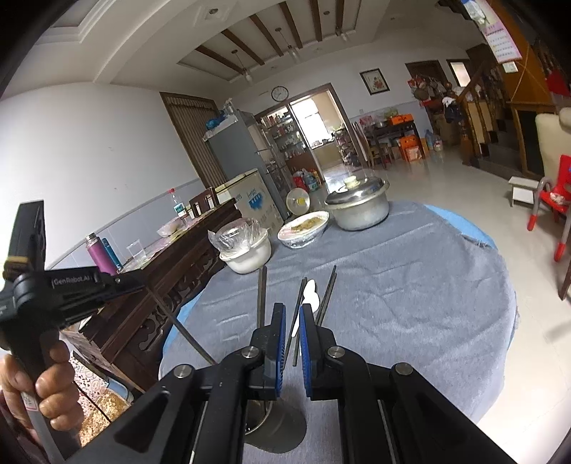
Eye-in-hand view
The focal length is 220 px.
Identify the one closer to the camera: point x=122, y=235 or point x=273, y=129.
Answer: Point x=122, y=235.
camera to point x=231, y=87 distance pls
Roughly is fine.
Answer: 3.4 m.
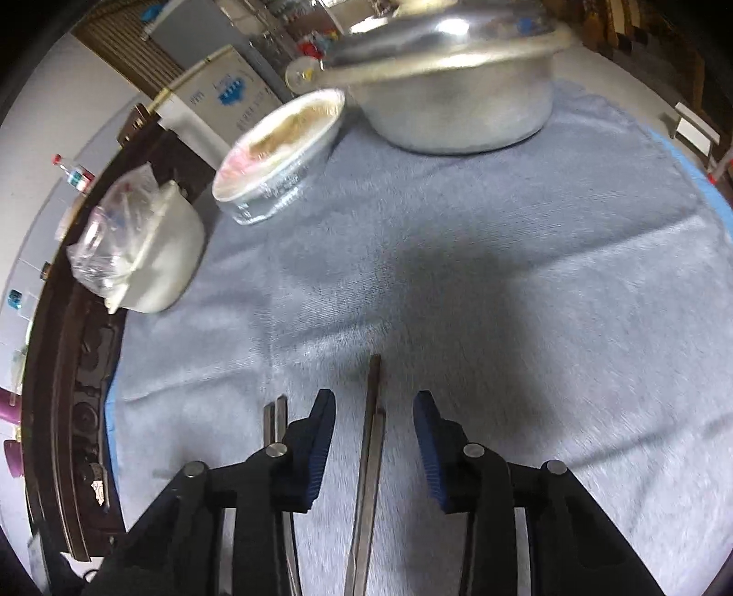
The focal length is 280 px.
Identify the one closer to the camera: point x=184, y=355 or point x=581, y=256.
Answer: Point x=581, y=256.
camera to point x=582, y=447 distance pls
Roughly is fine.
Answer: 0.1 m.
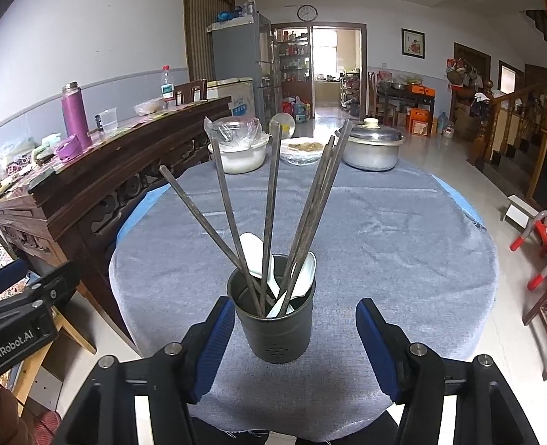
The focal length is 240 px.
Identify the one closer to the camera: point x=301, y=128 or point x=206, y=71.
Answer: Point x=206, y=71.
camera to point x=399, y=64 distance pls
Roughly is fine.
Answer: 3.5 m.
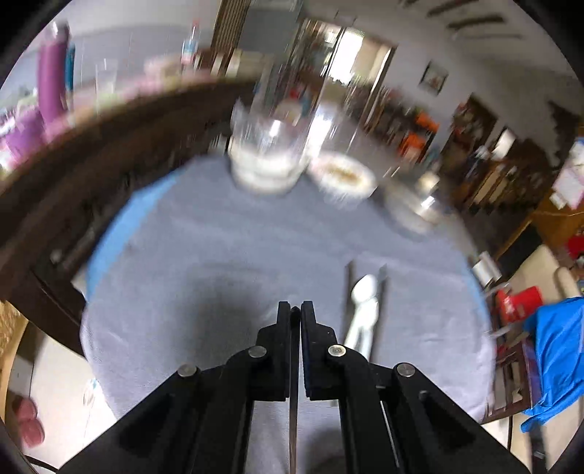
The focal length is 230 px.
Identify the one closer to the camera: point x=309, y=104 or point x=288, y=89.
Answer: Point x=288, y=89.
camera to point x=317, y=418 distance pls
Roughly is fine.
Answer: 0.2 m.
